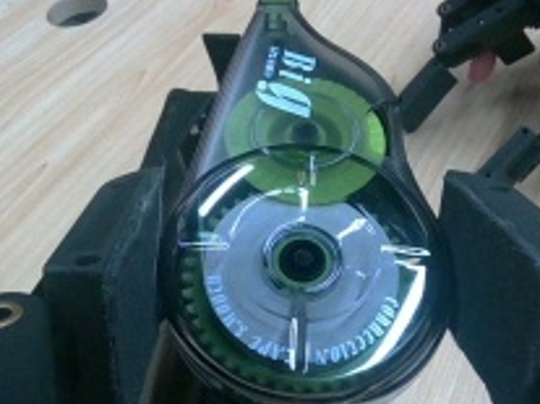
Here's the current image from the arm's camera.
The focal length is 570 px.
Length of the straight line joining the correction tape dispenser at <303, 235> and the surface at <236, 311>?
1.6 cm.

dist the surface at <290, 115> to the surface at <19, 123>?
31.6 cm.

Of the surface at <19, 123> and the surface at <285, 183>, which is a longer way from the camera?
The surface at <19, 123>.

How long would a straight line from the surface at <288, 69> to the surface at <285, 183> be?
2.3 cm.

Are the camera and the correction tape dispenser at <303, 235> separated by more than 5 cm? Return a boolean.
True

Please tell me the depth of the surface at <262, 24> as seen from the camera.
10.6 cm.

what depth is the surface at <288, 69> at
10.0 cm.

